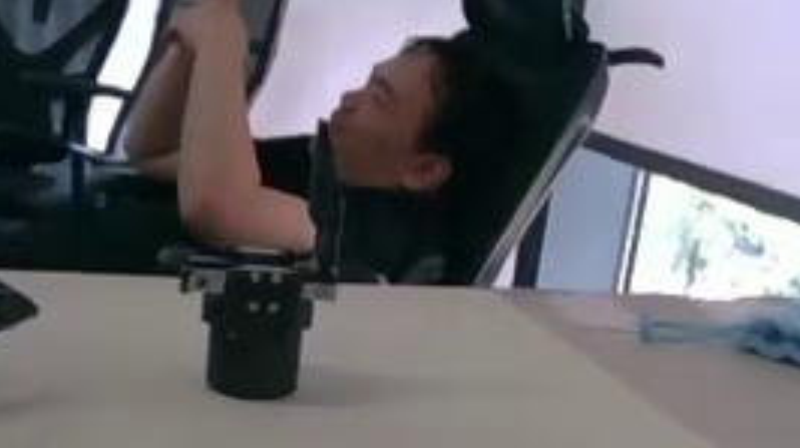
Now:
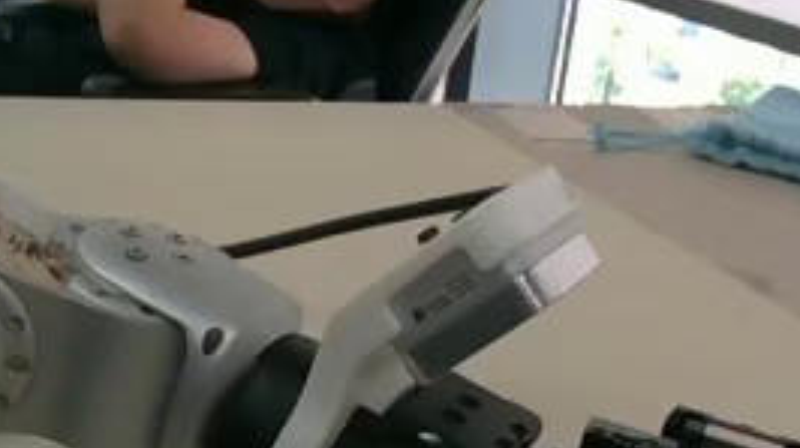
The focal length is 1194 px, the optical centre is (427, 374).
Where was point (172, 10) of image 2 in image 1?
[248, 187]
